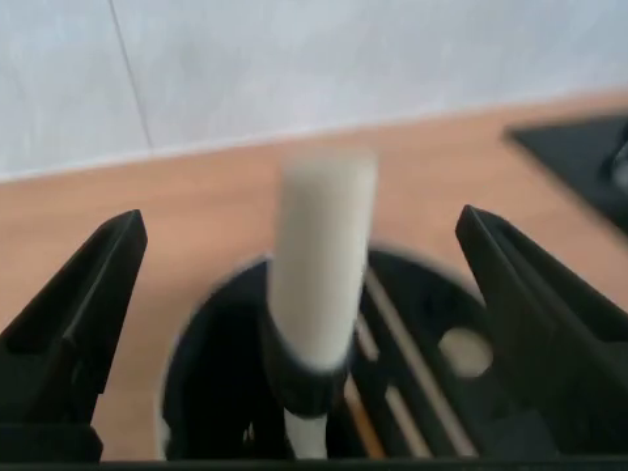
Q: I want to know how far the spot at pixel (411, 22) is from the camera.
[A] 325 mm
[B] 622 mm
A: [B] 622 mm
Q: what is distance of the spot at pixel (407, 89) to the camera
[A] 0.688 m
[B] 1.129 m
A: [A] 0.688 m
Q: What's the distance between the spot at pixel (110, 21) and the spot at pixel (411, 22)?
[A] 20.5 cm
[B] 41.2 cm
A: [B] 41.2 cm
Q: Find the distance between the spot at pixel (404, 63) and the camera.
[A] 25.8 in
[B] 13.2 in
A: [A] 25.8 in
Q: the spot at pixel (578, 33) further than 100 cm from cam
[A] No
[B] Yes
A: [A] No
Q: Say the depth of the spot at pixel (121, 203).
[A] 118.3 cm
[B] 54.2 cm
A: [B] 54.2 cm
